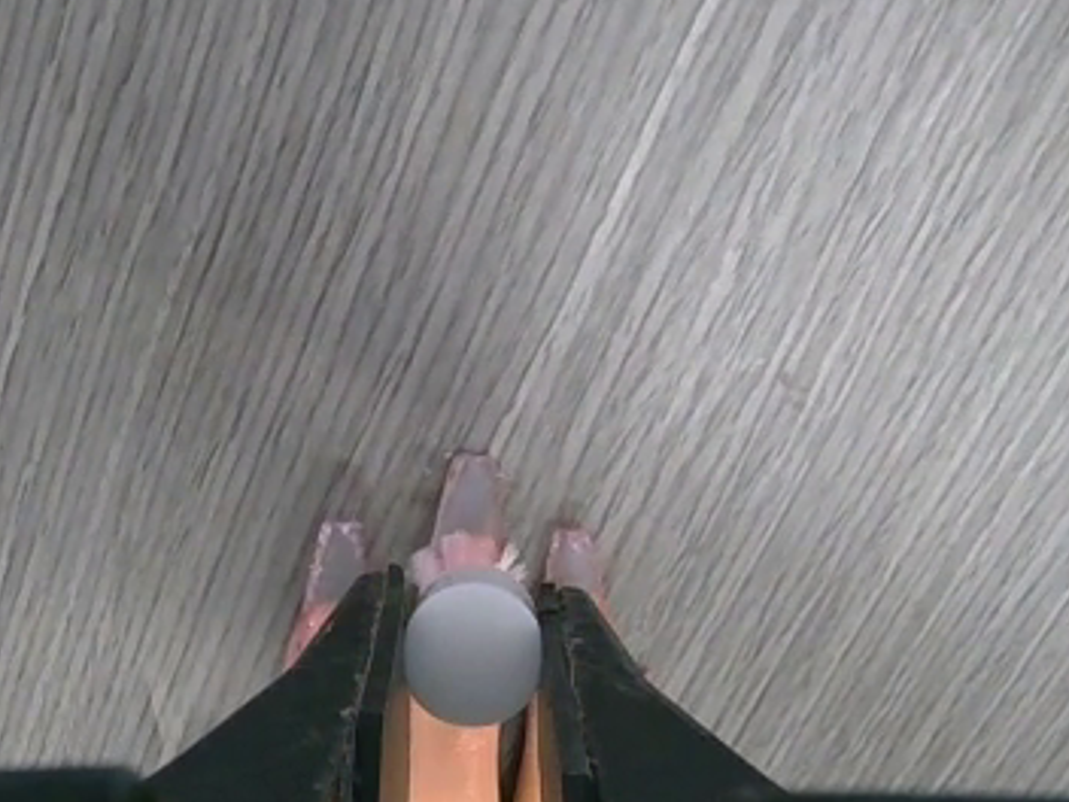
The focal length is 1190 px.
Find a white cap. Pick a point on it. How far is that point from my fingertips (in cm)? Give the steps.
Where the fingertips would meet: pixel (483, 616), depth ≈ 14.9 cm
White cap: pixel (472, 633), depth ≈ 13.0 cm
Ahead = object depth − fingertip depth = 13.0 − 14.9 = -1.9 cm
Right of the fingertips ≈ -0.1 cm
Down from the fingertips ≈ 0.0 cm
Straight-line distance = √(ahead² + right² + down²) = √((-1.9)² + (-0.1)² + 0.0²) = 1.9 cm
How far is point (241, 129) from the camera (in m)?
0.157
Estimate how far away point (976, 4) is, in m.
0.154
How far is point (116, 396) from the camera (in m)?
0.172
